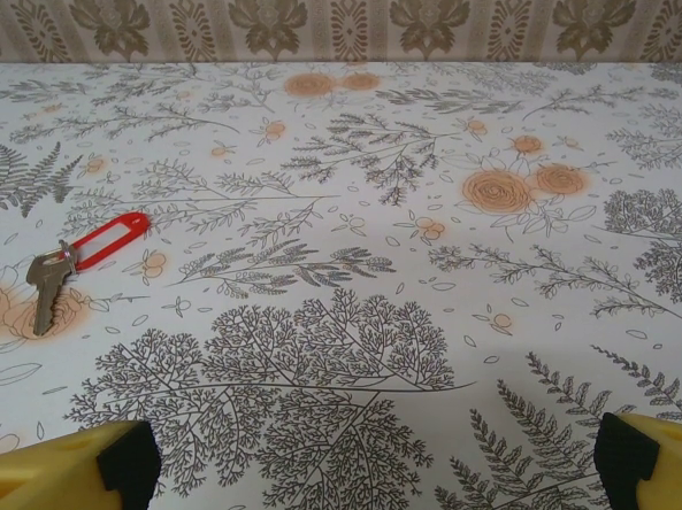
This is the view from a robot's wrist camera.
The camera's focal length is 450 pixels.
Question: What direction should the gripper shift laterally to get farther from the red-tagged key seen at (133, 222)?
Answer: right

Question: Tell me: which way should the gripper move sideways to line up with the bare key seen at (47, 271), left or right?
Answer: left

